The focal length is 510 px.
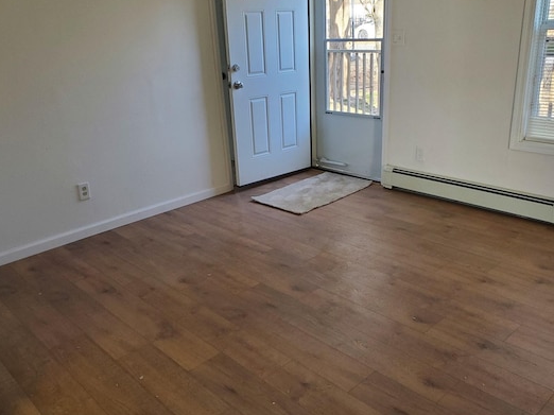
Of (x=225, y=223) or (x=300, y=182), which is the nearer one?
(x=225, y=223)

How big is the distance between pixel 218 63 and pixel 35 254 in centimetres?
198

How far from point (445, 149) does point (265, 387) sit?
254cm

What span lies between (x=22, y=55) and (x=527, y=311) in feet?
10.4

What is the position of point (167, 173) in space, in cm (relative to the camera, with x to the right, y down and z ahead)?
(-86, -27, 398)

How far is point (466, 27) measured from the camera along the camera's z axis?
3.51m

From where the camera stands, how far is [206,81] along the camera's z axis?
4.04 m

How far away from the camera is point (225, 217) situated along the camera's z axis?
12.7ft

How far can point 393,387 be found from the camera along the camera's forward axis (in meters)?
2.01

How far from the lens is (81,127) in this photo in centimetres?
343

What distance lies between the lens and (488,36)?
342 centimetres

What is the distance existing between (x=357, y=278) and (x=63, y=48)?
91.9 inches

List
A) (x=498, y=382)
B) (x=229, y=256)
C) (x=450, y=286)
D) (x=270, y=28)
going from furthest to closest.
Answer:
(x=270, y=28)
(x=229, y=256)
(x=450, y=286)
(x=498, y=382)

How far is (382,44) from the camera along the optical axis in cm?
407

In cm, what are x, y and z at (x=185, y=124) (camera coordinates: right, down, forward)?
(-72, -65, 398)

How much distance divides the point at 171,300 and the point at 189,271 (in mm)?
344

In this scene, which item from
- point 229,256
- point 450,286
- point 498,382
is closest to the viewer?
point 498,382

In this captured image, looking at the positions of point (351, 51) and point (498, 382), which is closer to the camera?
point (498, 382)

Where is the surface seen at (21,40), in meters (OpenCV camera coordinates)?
(-1.54, -1.00, 3.05)

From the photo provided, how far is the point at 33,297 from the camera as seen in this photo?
2.86m

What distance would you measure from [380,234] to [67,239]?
2.16m

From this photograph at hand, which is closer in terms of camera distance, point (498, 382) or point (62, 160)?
point (498, 382)

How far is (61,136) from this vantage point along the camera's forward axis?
11.0 feet
